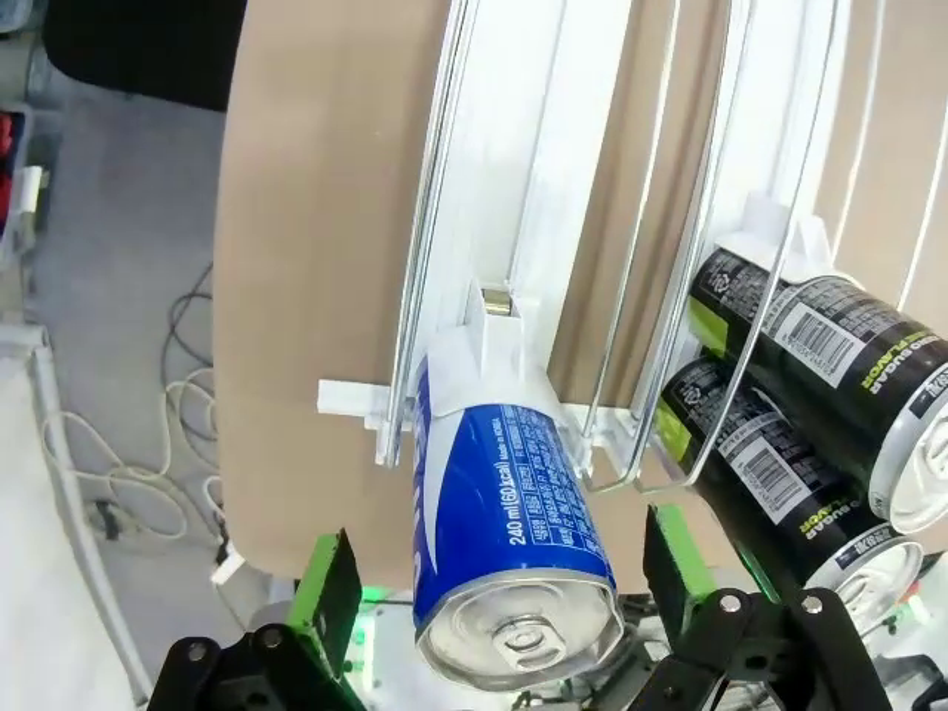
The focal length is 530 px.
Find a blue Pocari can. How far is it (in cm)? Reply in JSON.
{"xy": [514, 585], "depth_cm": 11.3}
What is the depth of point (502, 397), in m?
0.167
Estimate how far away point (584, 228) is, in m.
0.219
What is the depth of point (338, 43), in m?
0.173
